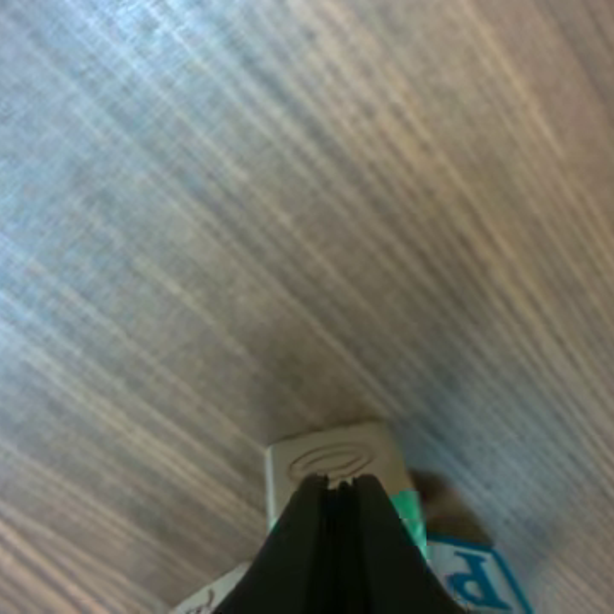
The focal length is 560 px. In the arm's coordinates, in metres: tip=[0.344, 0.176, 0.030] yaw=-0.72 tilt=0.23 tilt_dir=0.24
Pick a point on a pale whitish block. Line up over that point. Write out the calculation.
Pale whitish block: pixel (341, 452)
Going straight down, the gripper lands at: (318, 401)
Error right in the image ≈ 0.005 m
Error up in the image ≈ -0.009 m
Image right, in the arm's axes = (cos(yaw), sin(yaw)) = (cos(-0.72), sin(-0.72)) = (0.752, -0.659)
Image up, in the arm's axes = (-sin(yaw), cos(yaw)) = (0.659, 0.752)
Move = error right × image right + error up × image up = 0.005 × (0.752, -0.659) + (-0.009) × (0.659, 0.752) = (-0.002, -0.010) m
Target = tip + move = (0.344, 0.176) + (-0.002, -0.010) = (0.342, 0.166) m
Distance to move = √((-0.002)² + (-0.010)²) = 0.010 m
Lined up to begin with (within 0.02 m)? 0.010 < 0.02, so yes
